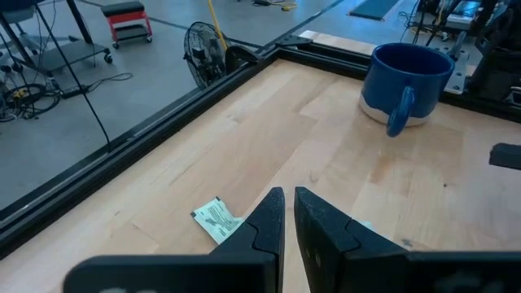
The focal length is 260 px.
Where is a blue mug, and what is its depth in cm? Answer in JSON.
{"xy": [415, 60], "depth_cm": 38.7}
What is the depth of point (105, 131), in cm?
165.3
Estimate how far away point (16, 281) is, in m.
0.228
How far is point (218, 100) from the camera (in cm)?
43.0
